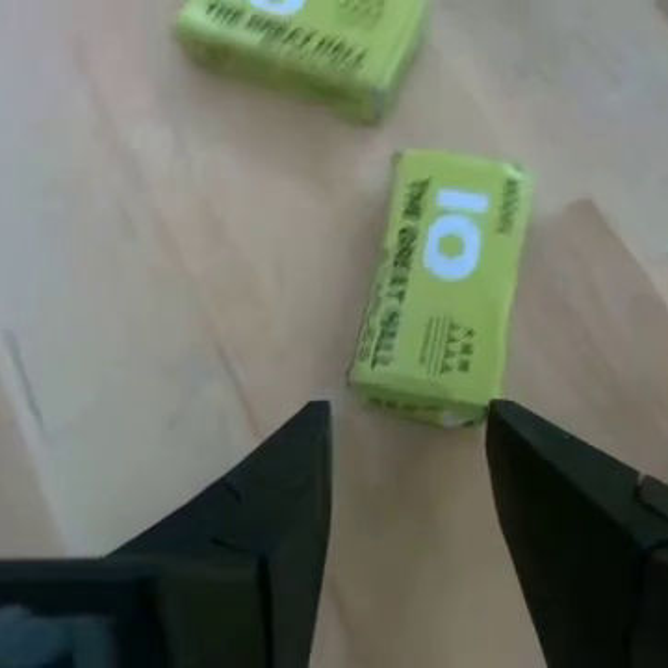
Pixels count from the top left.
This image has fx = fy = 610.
Along the camera's viewing axis, the yellow-green box at [444, 279] is 11 centimeters out.
